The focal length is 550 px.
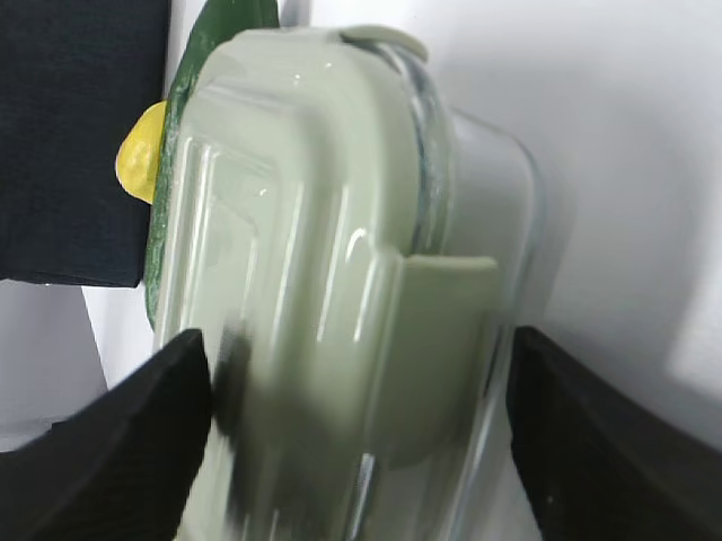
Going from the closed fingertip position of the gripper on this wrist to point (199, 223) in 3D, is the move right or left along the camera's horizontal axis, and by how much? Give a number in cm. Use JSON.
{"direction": "left", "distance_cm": 3.9}

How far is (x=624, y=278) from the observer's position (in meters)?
0.11

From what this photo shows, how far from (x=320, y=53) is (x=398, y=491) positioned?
0.263 feet

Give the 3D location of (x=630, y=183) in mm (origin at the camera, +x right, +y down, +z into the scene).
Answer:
(52, -13, 109)

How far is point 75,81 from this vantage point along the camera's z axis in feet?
1.21

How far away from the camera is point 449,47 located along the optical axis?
153mm

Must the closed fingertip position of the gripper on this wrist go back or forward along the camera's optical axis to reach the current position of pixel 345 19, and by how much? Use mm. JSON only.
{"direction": "forward", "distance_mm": 76}

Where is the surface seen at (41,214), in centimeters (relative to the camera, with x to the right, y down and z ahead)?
(-22.3, -2.4, 38.7)

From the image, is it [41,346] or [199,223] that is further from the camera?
[41,346]

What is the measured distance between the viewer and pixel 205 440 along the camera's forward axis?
11.6 centimetres

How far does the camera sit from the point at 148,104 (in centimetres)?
40.0

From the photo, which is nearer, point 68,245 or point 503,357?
point 503,357

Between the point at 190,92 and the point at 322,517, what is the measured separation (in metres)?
0.18

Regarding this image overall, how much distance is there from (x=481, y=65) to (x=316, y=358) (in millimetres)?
91

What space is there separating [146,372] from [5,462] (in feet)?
0.09

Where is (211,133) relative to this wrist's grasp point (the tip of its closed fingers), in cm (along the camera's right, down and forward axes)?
(-3.4, -5.3, 0.9)

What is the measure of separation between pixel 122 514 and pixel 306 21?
19.3 cm

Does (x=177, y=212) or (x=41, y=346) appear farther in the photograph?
(x=41, y=346)

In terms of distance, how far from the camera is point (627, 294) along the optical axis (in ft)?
0.36

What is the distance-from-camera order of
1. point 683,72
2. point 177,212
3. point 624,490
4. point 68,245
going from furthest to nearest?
point 68,245, point 177,212, point 683,72, point 624,490

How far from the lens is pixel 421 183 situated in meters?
0.09

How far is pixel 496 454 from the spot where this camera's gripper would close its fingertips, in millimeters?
44

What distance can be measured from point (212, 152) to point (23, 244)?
0.33 m

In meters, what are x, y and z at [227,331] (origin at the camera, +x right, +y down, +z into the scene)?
(-0.029, 0.017, 0.118)

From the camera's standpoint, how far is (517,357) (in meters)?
0.11

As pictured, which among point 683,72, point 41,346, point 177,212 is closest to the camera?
point 683,72

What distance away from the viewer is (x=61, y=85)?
0.37 m
